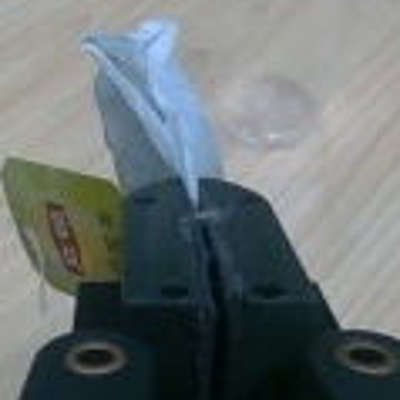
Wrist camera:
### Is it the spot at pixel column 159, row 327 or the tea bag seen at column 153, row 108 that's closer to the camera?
spot at pixel column 159, row 327

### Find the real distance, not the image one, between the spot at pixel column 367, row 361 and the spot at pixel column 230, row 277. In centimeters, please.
1.8

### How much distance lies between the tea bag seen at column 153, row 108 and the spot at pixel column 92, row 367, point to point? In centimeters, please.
6.5

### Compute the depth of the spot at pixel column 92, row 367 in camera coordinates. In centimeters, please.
7.2

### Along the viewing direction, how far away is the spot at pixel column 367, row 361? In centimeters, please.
7.7

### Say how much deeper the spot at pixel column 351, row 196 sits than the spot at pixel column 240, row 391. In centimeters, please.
23.1

